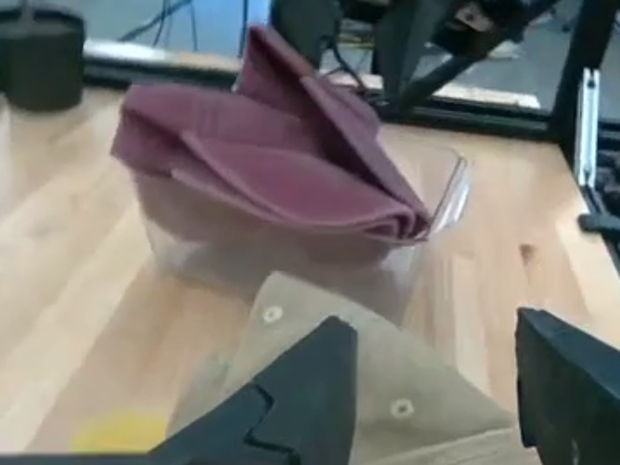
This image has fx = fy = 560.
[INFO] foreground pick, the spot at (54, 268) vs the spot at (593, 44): the spot at (54, 268)
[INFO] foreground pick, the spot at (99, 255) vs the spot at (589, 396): the spot at (589, 396)
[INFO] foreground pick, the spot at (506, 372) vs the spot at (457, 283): the spot at (506, 372)
